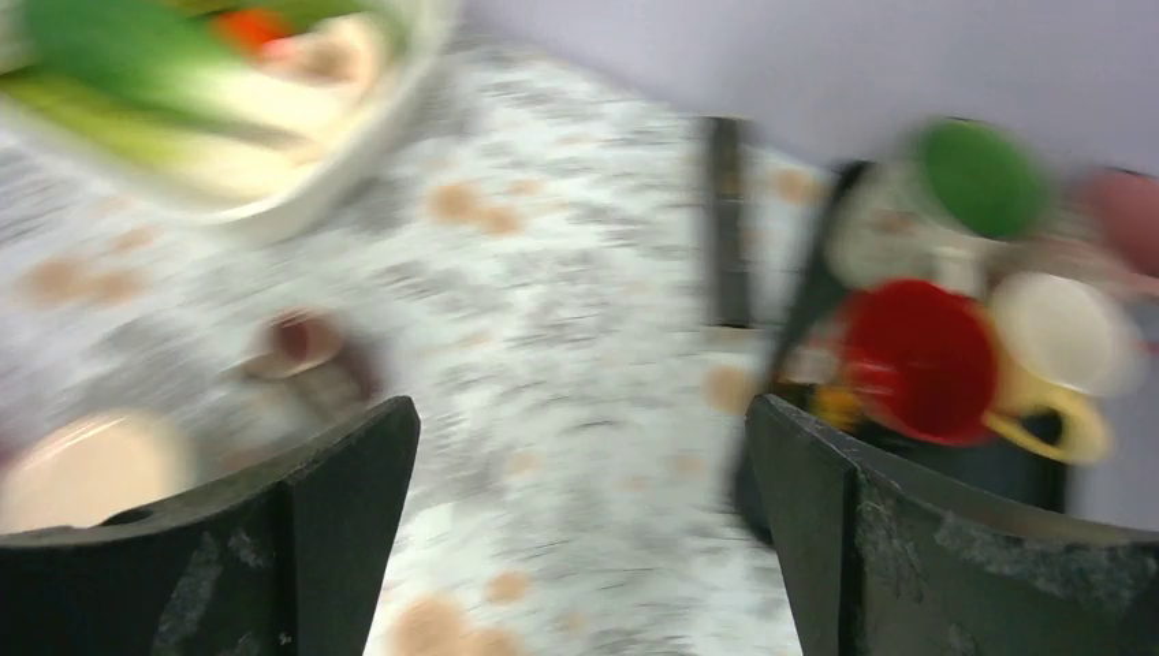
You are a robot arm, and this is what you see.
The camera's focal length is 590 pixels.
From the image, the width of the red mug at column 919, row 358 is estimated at 9.0 cm.
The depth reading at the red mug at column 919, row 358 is 36.6 cm.
